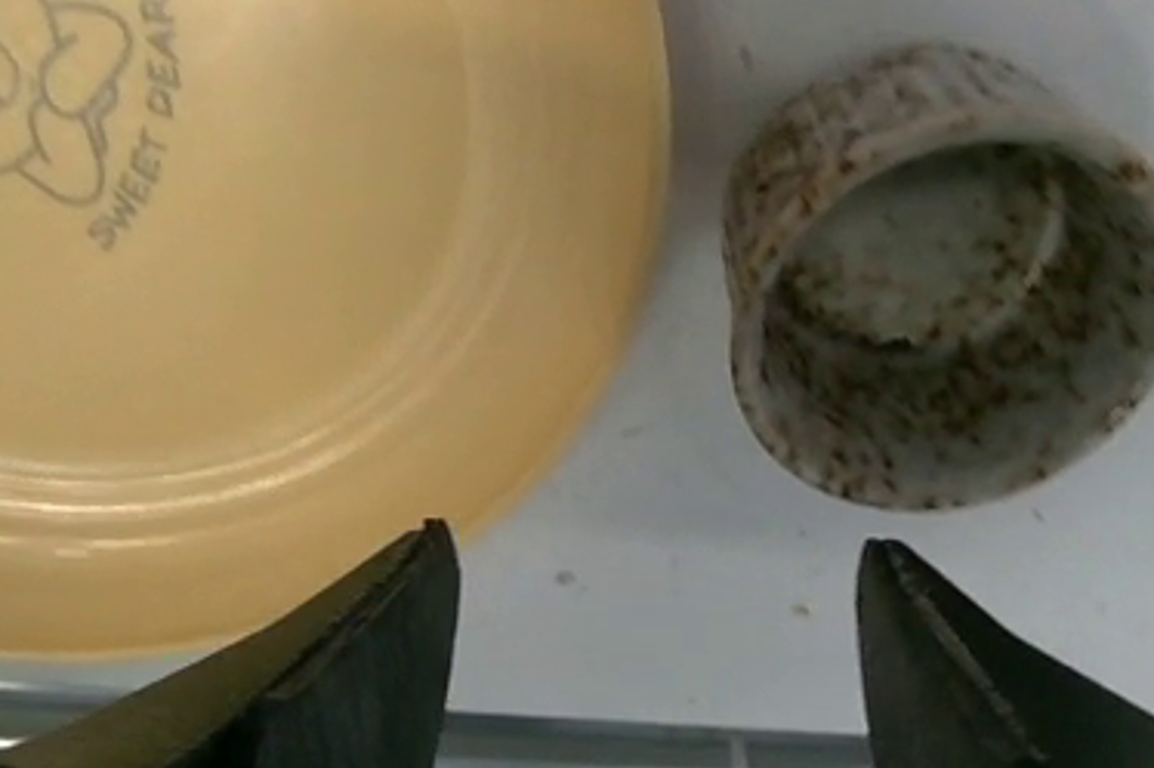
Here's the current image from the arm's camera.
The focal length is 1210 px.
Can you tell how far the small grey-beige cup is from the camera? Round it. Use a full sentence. The depth of the small grey-beige cup is 22 cm.
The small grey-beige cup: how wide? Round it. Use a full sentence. In reality, the small grey-beige cup is 8 cm wide.
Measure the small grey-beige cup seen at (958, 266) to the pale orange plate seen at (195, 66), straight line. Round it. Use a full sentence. A straight line from the small grey-beige cup seen at (958, 266) to the pale orange plate seen at (195, 66) would be 13 cm long.
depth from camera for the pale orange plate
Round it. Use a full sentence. The pale orange plate is at a depth of 18 cm.
